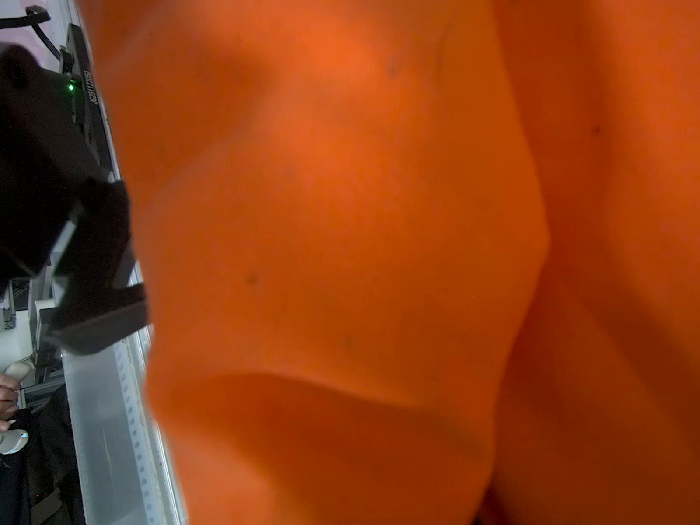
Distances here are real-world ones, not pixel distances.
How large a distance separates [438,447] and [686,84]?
74 mm

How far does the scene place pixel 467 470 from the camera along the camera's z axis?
62 mm

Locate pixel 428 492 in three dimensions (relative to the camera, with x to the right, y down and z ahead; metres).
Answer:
(0.016, 0.044, 0.060)

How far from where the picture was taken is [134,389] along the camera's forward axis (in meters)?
0.31

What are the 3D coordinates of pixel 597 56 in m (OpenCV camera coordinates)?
(0.043, -0.033, 0.049)

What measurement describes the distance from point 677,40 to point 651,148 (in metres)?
0.01

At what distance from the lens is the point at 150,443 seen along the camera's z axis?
286 mm

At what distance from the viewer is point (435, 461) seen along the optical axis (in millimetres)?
61

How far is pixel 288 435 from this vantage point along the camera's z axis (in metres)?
0.06

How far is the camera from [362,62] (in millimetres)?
49

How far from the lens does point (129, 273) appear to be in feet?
0.36

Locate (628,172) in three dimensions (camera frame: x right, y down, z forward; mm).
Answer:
(50, -15, 51)

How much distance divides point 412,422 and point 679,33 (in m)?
0.08

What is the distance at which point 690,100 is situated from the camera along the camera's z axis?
4.5cm

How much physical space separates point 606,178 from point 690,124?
0.50 inches

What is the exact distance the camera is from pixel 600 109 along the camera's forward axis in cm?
5.0
